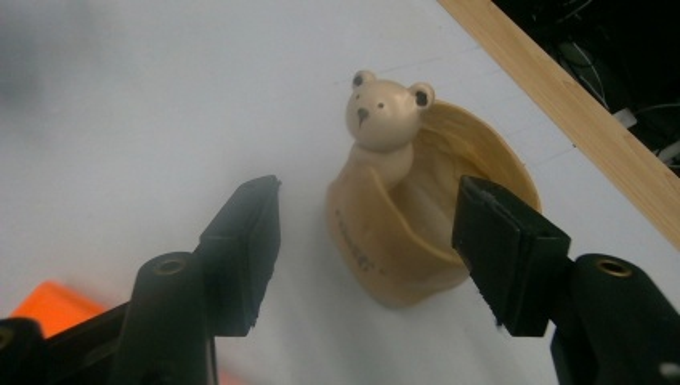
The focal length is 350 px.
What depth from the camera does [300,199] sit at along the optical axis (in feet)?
0.681

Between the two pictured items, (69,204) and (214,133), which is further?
(214,133)

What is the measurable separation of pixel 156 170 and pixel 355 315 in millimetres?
139

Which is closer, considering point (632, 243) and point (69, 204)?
point (69, 204)

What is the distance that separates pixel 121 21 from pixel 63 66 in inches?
2.21

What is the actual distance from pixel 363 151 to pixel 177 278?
0.091 m

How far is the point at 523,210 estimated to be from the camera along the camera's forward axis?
82 millimetres

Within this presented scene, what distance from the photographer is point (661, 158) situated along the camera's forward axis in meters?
1.249

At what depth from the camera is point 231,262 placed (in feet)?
0.236

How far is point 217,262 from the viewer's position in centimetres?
7.2

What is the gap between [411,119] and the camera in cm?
12.6

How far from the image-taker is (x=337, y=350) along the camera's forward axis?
0.169 metres

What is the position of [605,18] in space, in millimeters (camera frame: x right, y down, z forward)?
(1093, -715, 1423)

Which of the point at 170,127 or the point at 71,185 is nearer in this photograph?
the point at 71,185

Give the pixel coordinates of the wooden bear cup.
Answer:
[417, 217]

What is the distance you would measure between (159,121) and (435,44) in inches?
9.18

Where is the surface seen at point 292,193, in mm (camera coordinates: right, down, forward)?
(-28, 1, 209)

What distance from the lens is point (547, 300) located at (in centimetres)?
7.5
